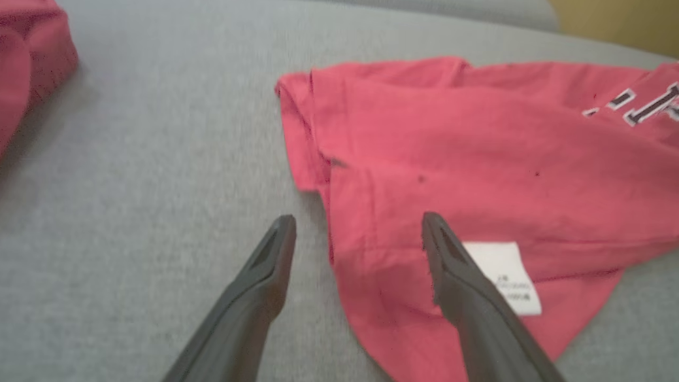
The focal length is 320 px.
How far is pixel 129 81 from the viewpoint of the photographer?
20.6 centimetres

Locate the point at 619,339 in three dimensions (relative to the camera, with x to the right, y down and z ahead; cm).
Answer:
(13.1, 7.0, 13.7)

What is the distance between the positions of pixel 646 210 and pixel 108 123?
0.299 metres

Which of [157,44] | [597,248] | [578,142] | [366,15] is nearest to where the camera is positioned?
[597,248]

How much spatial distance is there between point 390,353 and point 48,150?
0.194 m

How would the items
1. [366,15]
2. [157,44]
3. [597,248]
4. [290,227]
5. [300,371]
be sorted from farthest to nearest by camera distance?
[366,15], [157,44], [597,248], [300,371], [290,227]

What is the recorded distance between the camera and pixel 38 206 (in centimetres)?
14.6

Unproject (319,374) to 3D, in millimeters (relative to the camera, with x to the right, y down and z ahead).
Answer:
(-8, 70, 119)

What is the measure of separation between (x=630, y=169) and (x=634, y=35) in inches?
21.64

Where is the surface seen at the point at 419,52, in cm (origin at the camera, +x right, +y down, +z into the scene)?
(6.9, -11.9, 27.0)

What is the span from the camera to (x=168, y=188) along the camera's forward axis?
15.8cm

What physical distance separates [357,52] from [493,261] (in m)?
0.198

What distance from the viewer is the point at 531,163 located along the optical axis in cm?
16.3

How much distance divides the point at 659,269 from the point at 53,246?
11.72 inches

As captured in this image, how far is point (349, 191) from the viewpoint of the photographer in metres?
0.125

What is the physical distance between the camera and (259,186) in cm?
16.4

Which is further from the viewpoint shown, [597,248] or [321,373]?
[597,248]

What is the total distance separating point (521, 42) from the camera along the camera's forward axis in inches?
12.77

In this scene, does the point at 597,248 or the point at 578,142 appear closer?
the point at 597,248

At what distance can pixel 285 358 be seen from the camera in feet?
0.397

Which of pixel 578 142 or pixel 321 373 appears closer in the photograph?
pixel 321 373

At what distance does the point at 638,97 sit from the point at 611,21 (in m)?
0.465

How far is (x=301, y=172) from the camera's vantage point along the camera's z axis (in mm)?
165
